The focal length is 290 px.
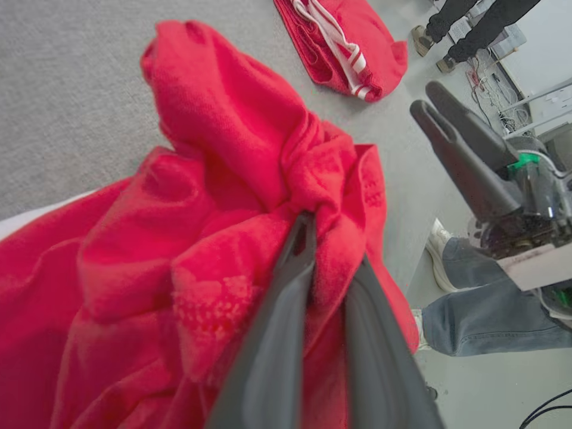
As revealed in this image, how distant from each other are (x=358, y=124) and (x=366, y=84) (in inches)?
1.94

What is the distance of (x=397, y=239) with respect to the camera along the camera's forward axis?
0.300m

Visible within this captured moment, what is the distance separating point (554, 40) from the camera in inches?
94.37

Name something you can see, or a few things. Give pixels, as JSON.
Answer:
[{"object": "garment", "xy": [198, 179]}]

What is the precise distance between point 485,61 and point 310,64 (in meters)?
3.590

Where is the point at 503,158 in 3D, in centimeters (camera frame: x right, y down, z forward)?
(14.2, -3.7, 17.6)

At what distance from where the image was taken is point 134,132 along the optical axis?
0.567 ft

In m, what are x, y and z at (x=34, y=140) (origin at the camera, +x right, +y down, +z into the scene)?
(-0.121, -0.036, 0.144)

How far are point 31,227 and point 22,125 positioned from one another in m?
0.056

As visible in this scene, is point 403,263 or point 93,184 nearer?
point 93,184

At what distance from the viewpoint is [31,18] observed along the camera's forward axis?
162 millimetres

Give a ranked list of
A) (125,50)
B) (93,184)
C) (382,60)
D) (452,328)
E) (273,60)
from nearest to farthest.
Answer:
(93,184) < (125,50) < (273,60) < (382,60) < (452,328)

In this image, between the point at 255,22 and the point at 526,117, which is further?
the point at 526,117

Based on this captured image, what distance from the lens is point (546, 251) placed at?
0.134 m

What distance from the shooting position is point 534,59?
8.599 feet

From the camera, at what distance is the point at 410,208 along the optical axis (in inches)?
13.29

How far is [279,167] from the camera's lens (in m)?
0.107

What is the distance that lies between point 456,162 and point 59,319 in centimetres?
19.9
